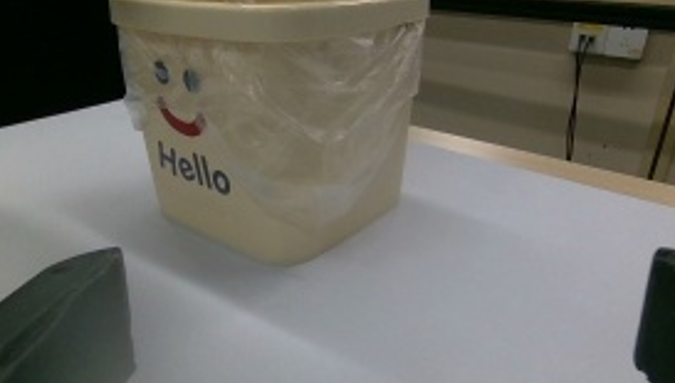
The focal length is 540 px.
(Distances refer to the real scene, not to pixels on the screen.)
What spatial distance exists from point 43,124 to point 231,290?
0.395m

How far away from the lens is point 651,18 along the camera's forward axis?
3.513 ft

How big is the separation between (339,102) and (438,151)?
0.728 feet

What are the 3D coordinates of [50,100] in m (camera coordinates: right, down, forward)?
(-0.375, -0.119, 0.705)

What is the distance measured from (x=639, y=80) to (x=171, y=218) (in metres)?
1.328

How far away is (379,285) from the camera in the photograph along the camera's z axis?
11.84 inches

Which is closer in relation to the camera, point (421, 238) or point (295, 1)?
point (421, 238)

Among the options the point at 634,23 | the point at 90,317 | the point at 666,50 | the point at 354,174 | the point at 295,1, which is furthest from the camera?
the point at 666,50

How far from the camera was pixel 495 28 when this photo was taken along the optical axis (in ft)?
5.008

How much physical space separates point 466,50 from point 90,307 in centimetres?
164.0

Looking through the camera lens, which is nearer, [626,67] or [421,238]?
[421,238]

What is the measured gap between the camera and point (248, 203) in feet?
1.009

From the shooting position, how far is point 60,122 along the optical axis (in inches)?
22.73

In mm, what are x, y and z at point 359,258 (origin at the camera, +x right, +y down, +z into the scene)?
(14, 41, 327)

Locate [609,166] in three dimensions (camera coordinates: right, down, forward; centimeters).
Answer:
(72.9, -6.5, 145.0)

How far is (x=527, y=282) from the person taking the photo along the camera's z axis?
11.90 inches

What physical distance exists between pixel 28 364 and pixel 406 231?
12.27 inches

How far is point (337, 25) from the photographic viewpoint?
0.277m

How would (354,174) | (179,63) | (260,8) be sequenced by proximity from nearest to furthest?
(260,8), (179,63), (354,174)

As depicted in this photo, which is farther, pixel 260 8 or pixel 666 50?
pixel 666 50

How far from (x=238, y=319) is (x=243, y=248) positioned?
64 millimetres

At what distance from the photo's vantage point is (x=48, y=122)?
0.578m

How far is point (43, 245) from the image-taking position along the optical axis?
33.9 centimetres
